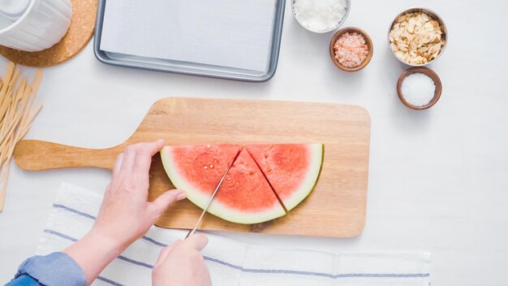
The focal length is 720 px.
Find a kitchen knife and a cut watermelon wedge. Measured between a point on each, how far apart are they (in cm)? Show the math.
Kitchen knife: at (211, 199), depth ~ 97.5 cm
Cut watermelon wedge: at (245, 178), depth ~ 98.6 cm
Offset in the image plane ~ 5.4 cm
Depth offset = 98.6 - 97.5 = 1.1 cm
Total distance = sqrt(offset in the image plane**2 + depth offset**2) = sqrt(5.4**2 + 1.1**2) = 5.5 cm
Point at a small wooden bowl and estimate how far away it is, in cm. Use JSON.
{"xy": [367, 42], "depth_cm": 97.6}
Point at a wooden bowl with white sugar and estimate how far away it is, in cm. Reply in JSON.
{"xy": [419, 88], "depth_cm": 97.2}
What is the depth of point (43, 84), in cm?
101.5
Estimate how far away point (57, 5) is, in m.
0.96
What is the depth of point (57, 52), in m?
1.00
